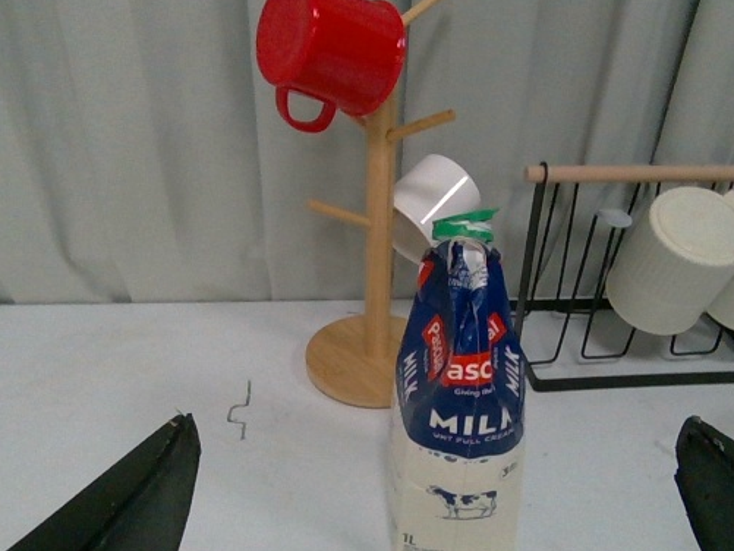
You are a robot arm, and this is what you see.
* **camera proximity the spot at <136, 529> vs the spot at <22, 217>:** The spot at <136, 529>
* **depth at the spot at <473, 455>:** 28.1 centimetres
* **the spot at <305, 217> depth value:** 54.4 centimetres
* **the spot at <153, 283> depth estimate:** 59.1 centimetres
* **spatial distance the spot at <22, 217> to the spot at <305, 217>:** 25.8 centimetres
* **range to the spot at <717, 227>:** 41.6 centimetres
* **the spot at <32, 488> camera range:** 40.3 centimetres
